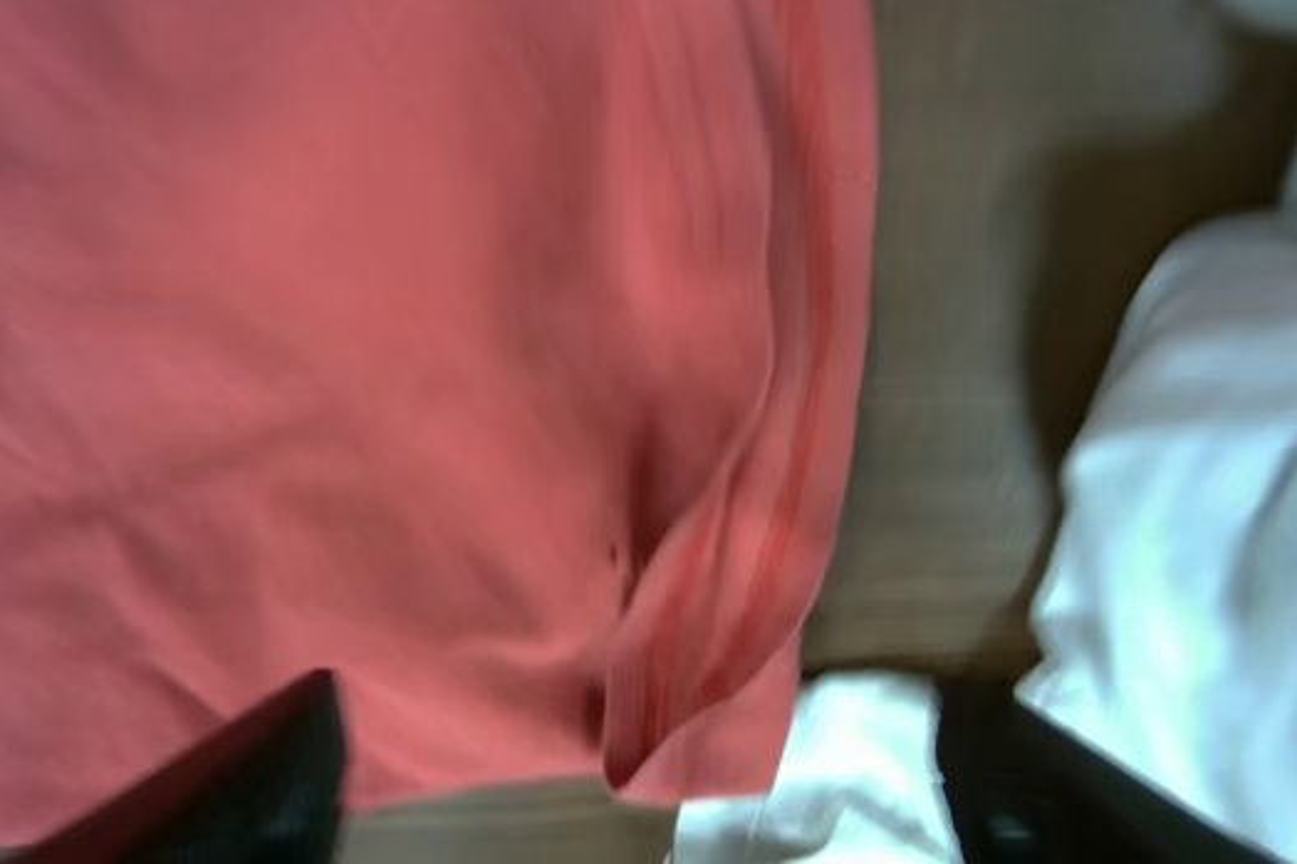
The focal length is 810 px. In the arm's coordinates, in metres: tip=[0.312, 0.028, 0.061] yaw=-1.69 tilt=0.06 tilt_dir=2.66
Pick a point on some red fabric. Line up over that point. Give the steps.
Red fabric: at (372, 271)
Going straight down, the gripper lands at: (668, 426)
Gap right in the picture ≈ -0.054 m
Gap up in the picture ≈ 0.031 m
Picture right, in the arm's axes = (cos(yaw), sin(yaw)) = (cos(-1.69), sin(-1.69)) = (-0.119, -0.993)
Picture up, in the arm's axes = (-sin(yaw), cos(yaw)) = (0.993, -0.119)
Move = gap right · picture right + gap up · picture up = -0.054 · (-0.119, -0.993) + 0.031 · (0.993, -0.119) = (0.037, 0.050) m
New position = tip + move = (0.312, 0.028) + (0.037, 0.050) = (0.349, 0.078) m
Length of the move = √(0.037² + 0.050²) = 0.062 m
Already lined up (within 0.02 m)? 0.062 ≥ 0.02, so no
